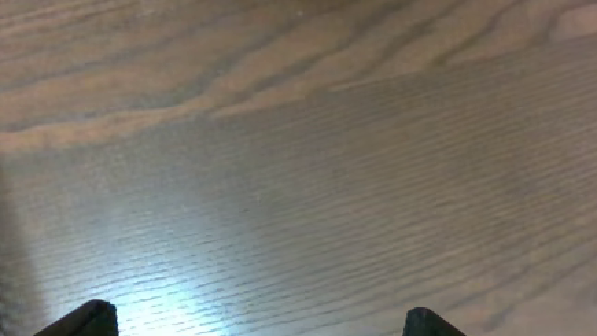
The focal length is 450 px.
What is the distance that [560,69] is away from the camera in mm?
301

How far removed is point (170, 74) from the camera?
0.270 meters

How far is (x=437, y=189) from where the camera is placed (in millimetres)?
297

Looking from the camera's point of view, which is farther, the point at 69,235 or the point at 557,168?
the point at 557,168

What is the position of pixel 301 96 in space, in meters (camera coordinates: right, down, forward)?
(0.001, -0.045, 0.282)

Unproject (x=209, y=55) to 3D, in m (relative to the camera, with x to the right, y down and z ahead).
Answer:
(-0.056, -0.069, 0.272)

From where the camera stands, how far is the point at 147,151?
10.71 inches

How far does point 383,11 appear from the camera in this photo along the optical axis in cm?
28.4

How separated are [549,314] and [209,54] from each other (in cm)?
28.4

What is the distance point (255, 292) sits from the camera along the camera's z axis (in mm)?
288

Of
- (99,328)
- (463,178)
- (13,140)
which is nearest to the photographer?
(99,328)

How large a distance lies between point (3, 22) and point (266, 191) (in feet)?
0.629

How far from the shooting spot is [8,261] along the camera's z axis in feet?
0.872

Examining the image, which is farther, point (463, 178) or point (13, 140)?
point (463, 178)

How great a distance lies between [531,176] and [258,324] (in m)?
0.203

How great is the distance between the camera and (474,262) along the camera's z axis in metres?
0.305

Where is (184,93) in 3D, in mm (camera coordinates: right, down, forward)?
(-71, -46, 272)

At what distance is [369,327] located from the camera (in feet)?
0.982

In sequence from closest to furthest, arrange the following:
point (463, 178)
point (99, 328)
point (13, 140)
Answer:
point (99, 328) → point (13, 140) → point (463, 178)

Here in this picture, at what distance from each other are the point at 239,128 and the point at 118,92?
0.078 m

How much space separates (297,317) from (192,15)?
8.01 inches

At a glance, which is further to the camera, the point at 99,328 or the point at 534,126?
the point at 534,126

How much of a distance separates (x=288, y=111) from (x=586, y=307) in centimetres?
24.2
